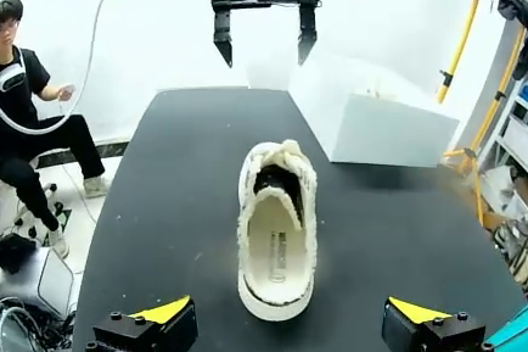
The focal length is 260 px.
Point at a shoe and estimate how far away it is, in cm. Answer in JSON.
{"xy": [279, 179], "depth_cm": 29.2}
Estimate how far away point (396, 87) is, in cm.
61.8
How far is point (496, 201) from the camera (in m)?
1.783
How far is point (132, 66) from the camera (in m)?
1.041
